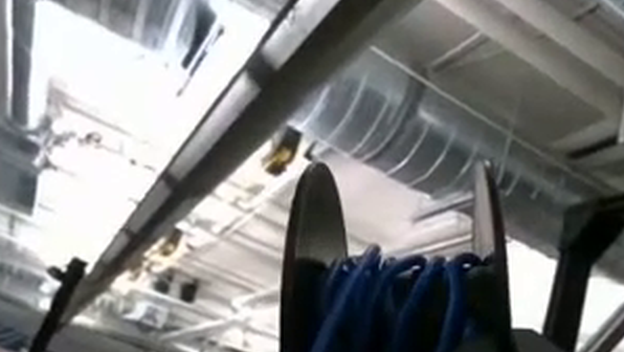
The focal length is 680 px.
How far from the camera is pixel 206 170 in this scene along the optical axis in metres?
2.715

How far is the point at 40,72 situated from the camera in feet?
12.570

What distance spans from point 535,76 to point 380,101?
65.4cm

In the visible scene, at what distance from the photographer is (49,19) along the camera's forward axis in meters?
3.404

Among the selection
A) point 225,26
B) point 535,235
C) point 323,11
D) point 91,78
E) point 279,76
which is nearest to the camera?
point 323,11

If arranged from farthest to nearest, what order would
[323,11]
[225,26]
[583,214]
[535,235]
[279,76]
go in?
[535,235] > [225,26] > [279,76] > [323,11] > [583,214]

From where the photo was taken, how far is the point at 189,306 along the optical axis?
5904mm

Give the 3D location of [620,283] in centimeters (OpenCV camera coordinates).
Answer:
(152.4, 52.7, 313.1)

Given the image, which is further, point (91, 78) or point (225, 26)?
point (91, 78)

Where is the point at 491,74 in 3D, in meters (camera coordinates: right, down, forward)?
(0.763, -0.433, 2.854)

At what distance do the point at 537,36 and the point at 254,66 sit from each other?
1085 millimetres

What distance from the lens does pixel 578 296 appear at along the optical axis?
2.446 ft

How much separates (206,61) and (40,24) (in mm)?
1197

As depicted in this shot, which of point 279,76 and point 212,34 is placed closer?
point 279,76

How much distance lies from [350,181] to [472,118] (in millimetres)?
1035

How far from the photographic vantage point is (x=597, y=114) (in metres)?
2.778

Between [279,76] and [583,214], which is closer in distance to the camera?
[583,214]

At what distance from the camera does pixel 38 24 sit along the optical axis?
134.77 inches

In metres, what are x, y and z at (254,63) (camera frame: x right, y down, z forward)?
(-0.148, -0.304, 1.964)

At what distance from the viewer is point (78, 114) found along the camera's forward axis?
4.236 metres

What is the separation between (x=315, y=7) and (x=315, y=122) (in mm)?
1224

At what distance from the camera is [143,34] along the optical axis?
8.862 ft

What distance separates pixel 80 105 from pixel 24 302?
236.9 cm
